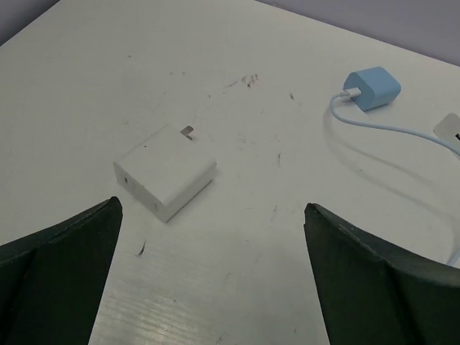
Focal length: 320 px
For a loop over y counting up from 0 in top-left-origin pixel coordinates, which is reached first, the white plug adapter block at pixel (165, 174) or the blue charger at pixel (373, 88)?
the blue charger
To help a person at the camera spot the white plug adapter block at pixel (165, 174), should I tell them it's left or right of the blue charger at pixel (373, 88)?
left
